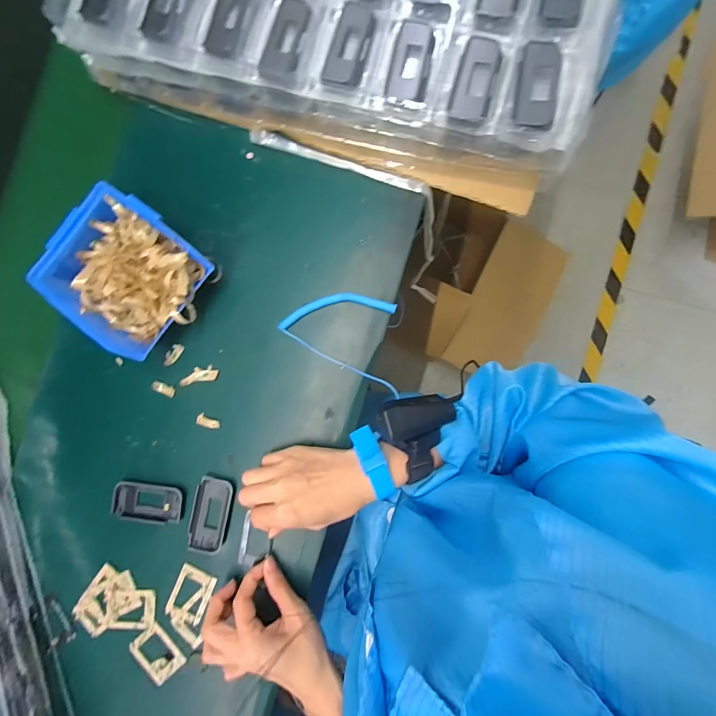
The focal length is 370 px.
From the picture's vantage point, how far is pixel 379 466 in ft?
1.091

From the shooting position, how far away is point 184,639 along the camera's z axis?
389mm

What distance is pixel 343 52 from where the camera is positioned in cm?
34.1

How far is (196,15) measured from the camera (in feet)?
1.150

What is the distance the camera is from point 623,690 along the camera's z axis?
0.141 m

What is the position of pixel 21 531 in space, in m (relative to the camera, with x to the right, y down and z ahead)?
(-0.378, 0.195, 0.410)

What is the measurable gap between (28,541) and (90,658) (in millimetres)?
147

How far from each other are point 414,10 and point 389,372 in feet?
2.671

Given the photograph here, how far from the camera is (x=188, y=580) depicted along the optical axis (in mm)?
392

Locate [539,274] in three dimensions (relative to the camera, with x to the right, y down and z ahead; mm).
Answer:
(467, -214, 943)

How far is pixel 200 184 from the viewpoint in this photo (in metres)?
0.404

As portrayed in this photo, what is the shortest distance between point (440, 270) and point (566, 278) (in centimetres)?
37.9

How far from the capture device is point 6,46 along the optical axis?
551 millimetres

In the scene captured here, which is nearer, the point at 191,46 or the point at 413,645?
the point at 413,645

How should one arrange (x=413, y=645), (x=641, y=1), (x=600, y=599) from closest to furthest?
(x=600, y=599), (x=413, y=645), (x=641, y=1)

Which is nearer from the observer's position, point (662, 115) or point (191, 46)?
point (191, 46)

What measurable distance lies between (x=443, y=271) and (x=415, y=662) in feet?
3.297

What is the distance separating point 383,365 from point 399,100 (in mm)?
756

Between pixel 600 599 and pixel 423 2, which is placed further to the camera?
pixel 423 2

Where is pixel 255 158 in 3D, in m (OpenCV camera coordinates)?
(-0.114, -0.222, 0.407)

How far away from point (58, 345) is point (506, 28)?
1.790ft

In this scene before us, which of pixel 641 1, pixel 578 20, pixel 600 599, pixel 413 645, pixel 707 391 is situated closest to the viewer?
pixel 600 599

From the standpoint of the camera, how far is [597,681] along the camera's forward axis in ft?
0.484
